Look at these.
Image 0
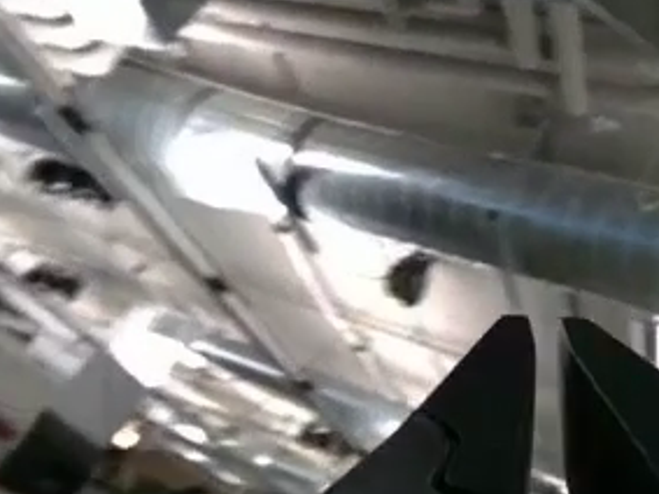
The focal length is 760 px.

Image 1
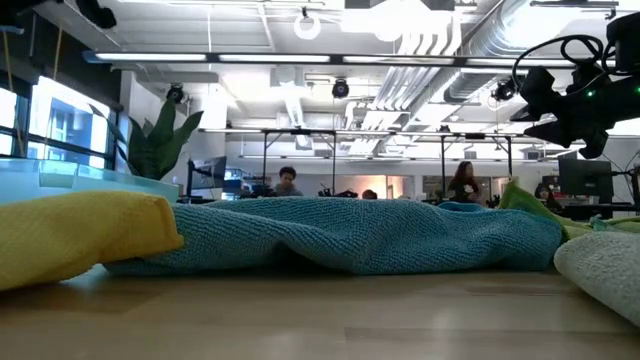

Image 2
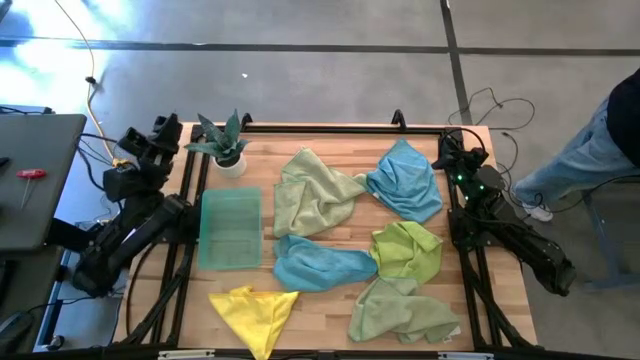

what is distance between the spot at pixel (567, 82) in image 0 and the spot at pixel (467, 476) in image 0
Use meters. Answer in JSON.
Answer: {"estimate_m": 2.63}
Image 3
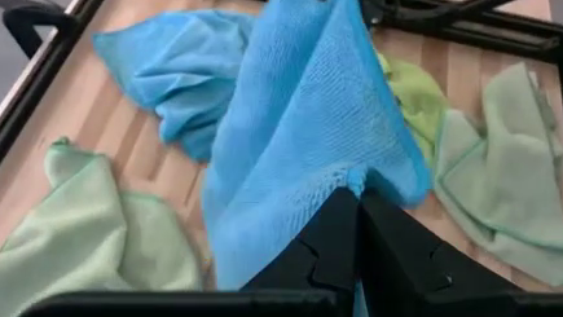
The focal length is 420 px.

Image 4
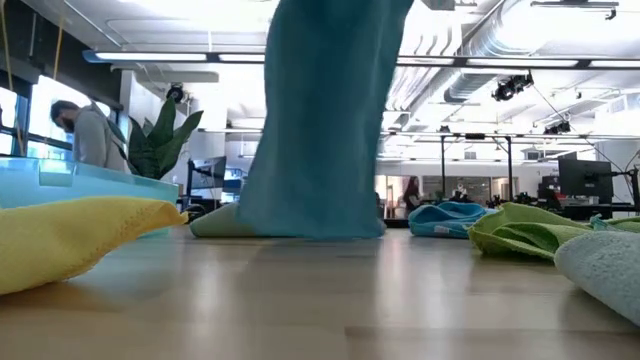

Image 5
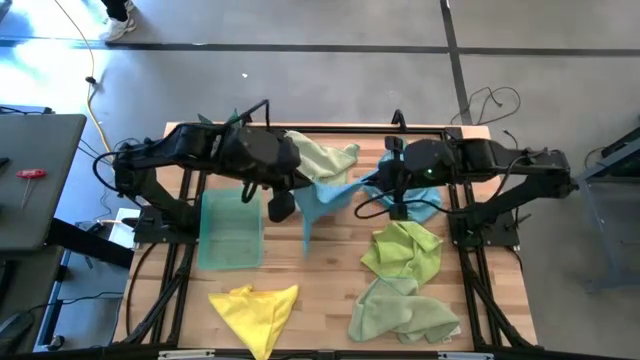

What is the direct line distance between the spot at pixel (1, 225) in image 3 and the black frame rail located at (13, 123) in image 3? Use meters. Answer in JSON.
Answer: {"estimate_m": 0.13}
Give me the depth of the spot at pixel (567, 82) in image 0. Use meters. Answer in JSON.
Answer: {"estimate_m": 2.50}
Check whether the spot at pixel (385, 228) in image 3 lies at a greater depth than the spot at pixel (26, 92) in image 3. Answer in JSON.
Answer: {"estimate": false}
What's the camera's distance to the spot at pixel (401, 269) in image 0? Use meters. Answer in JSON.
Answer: {"estimate_m": 3.96}
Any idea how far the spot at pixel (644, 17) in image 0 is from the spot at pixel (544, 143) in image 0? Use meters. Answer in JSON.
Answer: {"estimate_m": 1.16}
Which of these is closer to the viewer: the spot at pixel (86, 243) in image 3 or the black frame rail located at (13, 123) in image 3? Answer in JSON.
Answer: {"estimate": "spot at pixel (86, 243) in image 3"}
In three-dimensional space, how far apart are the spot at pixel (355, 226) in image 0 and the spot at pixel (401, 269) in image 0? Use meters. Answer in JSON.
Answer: {"estimate_m": 0.55}
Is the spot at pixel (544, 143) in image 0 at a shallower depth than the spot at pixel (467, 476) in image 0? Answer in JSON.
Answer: {"estimate": false}
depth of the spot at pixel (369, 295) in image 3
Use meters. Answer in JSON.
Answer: {"estimate_m": 0.09}
